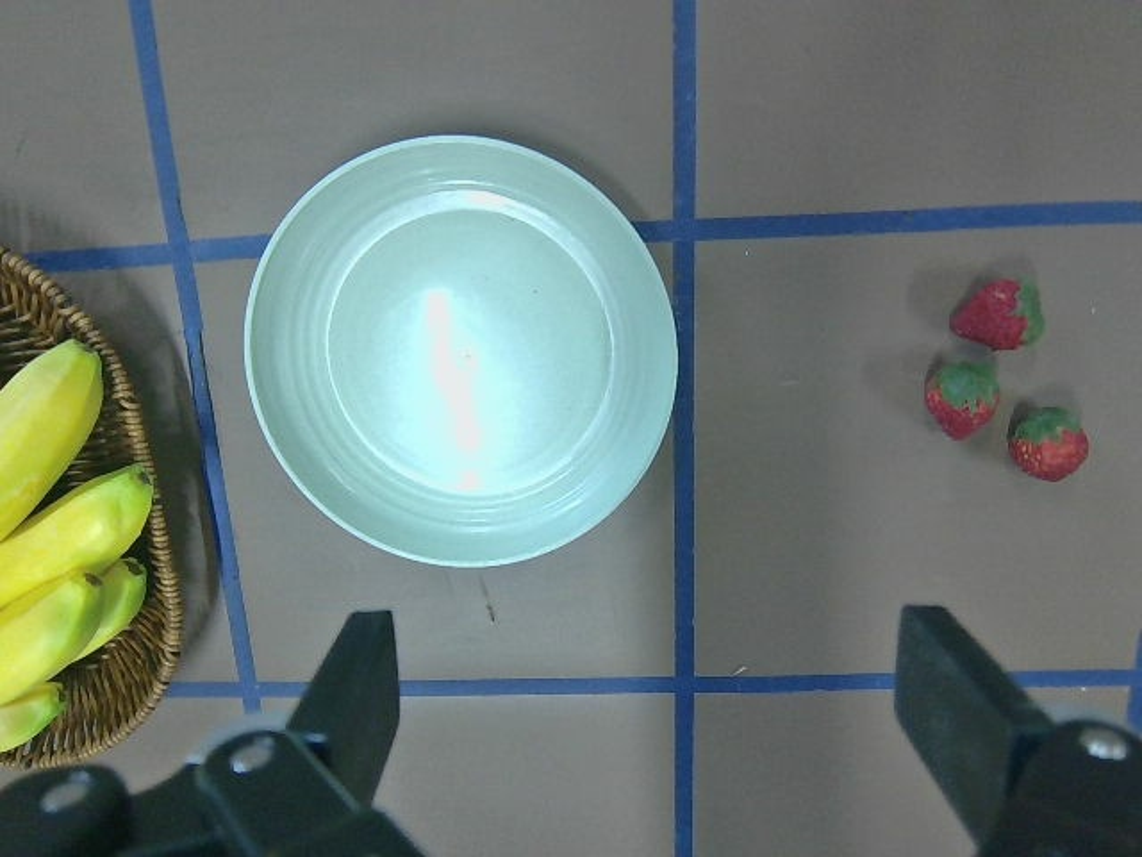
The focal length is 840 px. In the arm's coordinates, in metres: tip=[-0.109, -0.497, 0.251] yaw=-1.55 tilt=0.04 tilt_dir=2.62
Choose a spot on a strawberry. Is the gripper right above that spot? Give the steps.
Strawberry: pixel (1048, 445)
Where the gripper would land: (633, 387)
Error right in the picture ≈ 0.186 m
Error up in the picture ≈ -0.027 m
Picture right, in the arm's axes = (cos(yaw), sin(yaw)) = (cos(-1.55), sin(-1.55)) = (0.021, -1.000)
Picture up, in the arm's axes = (-sin(yaw), cos(yaw)) = (1.000, 0.021)
Move = error right × picture right + error up × picture up = 0.186 × (0.021, -1.000) + (-0.027) × (1.000, 0.021) = (-0.023, -0.187) m
Goal = tip + move = (-0.109, -0.497) + (-0.023, -0.187) = (-0.132, -0.684) m
Length of the move = √((-0.023)² + (-0.187)²) = 0.188 m
Lined up (within 0.02 m)? 0.188 ≥ 0.02, so no
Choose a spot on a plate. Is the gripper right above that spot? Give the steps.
Plate: pixel (461, 347)
Where the gripper would land: (633, 387)
Error right in the picture ≈ -0.081 m
Error up in the picture ≈ 0.019 m
Picture right, in the arm's axes = (cos(yaw), sin(yaw)) = (cos(-1.55), sin(-1.55)) = (0.021, -1.000)
Picture up, in the arm's axes = (-sin(yaw), cos(yaw)) = (1.000, 0.021)
Move = error right × picture right + error up × picture up = -0.081 × (0.021, -1.000) + 0.019 × (1.000, 0.021) = (0.017, 0.081) m
Goal = tip + move = (-0.109, -0.497) + (0.017, 0.081) = (-0.092, -0.416) m
Length of the move = √(0.017² + 0.081²) = 0.083 m
Lined up (within 0.02 m)? 0.083 ≥ 0.02, so no
